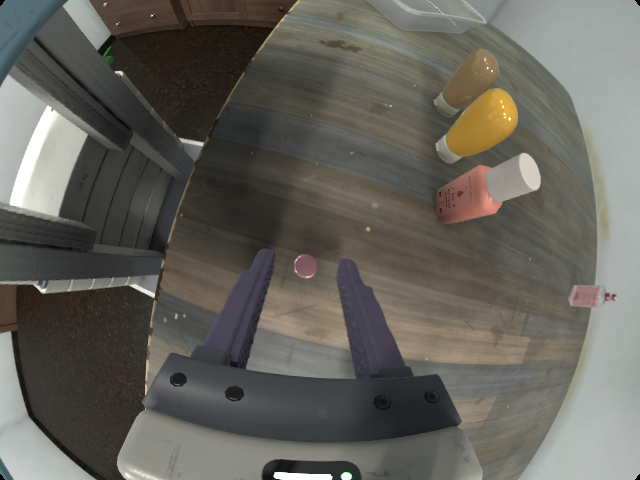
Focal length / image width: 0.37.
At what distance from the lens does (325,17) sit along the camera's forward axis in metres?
0.232

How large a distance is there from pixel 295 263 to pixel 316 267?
0.015 meters

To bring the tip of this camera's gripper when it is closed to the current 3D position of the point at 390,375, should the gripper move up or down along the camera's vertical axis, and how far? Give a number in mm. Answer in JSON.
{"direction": "down", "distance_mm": 28}

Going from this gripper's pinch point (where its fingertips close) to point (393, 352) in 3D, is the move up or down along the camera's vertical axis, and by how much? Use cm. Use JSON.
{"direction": "down", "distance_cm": 2.6}

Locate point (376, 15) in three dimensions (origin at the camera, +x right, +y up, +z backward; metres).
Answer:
(0.086, 0.343, -0.242)

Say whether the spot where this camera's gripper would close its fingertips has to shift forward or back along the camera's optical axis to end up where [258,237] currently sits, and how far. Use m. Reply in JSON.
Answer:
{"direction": "forward", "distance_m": 0.029}

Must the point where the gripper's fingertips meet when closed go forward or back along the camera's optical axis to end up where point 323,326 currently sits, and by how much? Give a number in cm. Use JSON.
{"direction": "forward", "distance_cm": 2.7}

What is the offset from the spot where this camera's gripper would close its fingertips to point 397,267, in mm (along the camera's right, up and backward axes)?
(79, -7, -38)

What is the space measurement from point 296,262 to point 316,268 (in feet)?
0.049

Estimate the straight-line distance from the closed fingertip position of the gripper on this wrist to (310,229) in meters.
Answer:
0.043

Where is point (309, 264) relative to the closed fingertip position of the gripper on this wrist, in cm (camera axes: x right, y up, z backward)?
(0.2, 0.0, -0.3)

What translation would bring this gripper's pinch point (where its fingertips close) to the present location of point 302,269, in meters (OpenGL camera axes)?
(-0.003, -0.004, -0.002)

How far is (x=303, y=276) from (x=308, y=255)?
0.61 inches

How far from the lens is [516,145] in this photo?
9.49 inches

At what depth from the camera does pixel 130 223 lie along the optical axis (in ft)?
1.729

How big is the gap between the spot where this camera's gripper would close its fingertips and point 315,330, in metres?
0.065

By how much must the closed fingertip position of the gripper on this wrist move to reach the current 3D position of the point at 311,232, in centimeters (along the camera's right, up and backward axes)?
(0.3, 2.4, -3.4)

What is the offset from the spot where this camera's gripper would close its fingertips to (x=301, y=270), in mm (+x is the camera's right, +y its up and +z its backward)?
(-4, -4, -2)

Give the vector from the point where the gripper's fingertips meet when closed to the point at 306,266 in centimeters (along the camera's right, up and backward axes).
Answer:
(0.0, -0.1, -0.3)

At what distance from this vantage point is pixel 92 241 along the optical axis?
0.302 m
